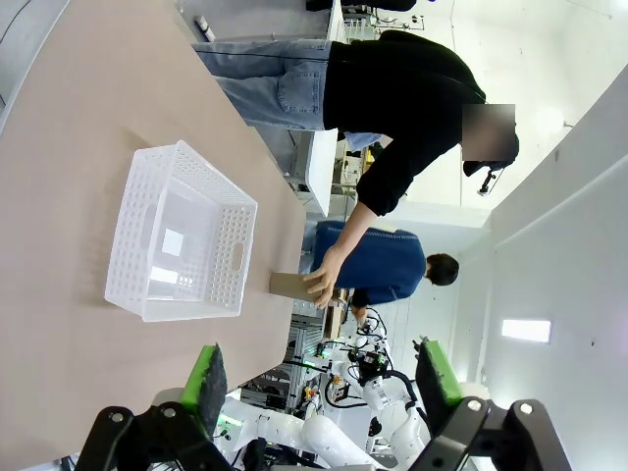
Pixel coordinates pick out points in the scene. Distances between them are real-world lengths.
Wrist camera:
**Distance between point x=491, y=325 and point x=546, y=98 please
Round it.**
9 feet

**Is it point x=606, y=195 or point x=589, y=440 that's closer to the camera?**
point x=589, y=440

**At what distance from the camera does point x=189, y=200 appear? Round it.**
2 feet

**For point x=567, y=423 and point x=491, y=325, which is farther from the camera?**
point x=491, y=325

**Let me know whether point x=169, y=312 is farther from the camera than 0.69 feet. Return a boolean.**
true

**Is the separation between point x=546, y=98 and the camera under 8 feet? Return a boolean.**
false

